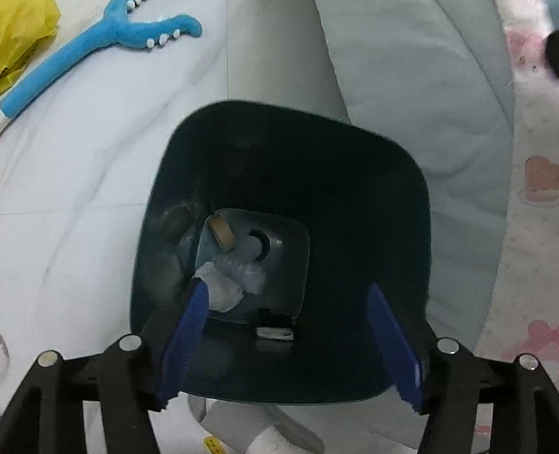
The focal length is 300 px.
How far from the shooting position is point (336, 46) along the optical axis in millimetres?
349

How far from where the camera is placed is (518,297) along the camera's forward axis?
14.5 centimetres

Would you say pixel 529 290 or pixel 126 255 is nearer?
pixel 529 290

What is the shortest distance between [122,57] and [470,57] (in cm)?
61.3

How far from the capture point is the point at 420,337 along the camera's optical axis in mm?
81

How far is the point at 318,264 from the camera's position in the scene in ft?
1.548

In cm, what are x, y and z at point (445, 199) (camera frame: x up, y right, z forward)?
(2.1, 13.5, 21.9)

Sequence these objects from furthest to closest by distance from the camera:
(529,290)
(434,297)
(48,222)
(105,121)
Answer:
(105,121) → (48,222) → (434,297) → (529,290)

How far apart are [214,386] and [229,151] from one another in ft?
0.694

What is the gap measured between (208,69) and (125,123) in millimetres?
194

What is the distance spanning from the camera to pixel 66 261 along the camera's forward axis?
1.361ft

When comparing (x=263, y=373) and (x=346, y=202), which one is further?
(x=346, y=202)

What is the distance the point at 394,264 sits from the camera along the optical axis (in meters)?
0.281

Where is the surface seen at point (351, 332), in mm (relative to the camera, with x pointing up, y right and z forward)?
(-127, 85, 339)

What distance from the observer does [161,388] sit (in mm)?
66

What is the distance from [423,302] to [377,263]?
0.308 ft

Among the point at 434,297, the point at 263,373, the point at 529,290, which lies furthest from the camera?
the point at 263,373

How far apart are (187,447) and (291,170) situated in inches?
19.05

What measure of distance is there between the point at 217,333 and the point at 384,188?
0.937 feet

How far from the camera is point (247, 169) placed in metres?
0.344

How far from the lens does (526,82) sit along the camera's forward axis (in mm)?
132

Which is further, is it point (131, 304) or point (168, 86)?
point (168, 86)

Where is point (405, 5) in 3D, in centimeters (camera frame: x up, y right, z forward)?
(21.1, 12.1, 21.3)
